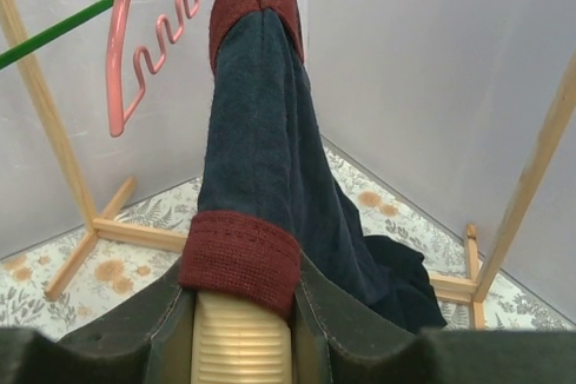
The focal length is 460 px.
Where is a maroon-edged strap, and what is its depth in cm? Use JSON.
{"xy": [242, 256], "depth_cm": 9.6}
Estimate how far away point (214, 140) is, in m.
0.113
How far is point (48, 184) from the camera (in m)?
0.790
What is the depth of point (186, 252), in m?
0.103
